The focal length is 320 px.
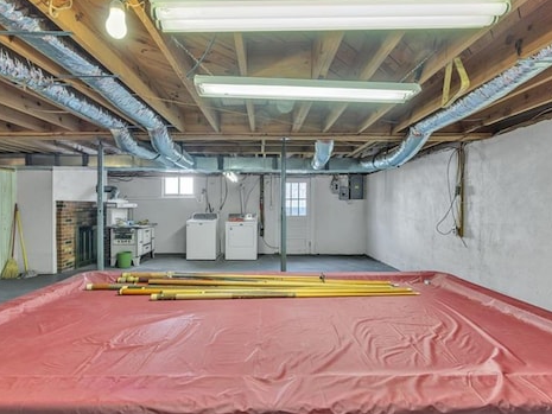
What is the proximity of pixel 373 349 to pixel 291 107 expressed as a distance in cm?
236

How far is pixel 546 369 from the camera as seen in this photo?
1.16m

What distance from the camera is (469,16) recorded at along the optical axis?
1.29m

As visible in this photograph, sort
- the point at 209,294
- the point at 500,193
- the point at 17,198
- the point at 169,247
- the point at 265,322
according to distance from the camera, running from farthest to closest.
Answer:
the point at 169,247, the point at 17,198, the point at 500,193, the point at 209,294, the point at 265,322

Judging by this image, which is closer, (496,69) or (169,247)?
(496,69)

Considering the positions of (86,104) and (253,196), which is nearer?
(86,104)

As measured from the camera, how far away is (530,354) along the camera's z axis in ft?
4.23

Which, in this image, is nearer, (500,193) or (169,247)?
(500,193)

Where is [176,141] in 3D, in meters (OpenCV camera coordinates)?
(-1.29, -0.84, 4.12)

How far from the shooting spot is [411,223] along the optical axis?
18.2 ft

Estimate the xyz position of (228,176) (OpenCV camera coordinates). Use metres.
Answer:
(-1.05, -0.67, 7.04)

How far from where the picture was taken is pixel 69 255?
19.1 feet

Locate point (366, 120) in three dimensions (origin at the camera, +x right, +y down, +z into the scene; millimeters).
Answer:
(921, -892, 3386)

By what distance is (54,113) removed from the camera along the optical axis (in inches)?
120

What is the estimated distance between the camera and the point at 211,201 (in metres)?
7.81

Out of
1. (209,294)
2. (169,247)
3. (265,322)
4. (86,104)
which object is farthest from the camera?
(169,247)

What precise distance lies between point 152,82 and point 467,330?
2755 mm

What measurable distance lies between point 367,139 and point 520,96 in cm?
141

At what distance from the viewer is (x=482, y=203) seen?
387 cm

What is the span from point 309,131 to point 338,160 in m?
2.17

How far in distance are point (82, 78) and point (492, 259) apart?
422 cm

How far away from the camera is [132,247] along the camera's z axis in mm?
6303

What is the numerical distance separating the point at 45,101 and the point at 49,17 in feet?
6.32
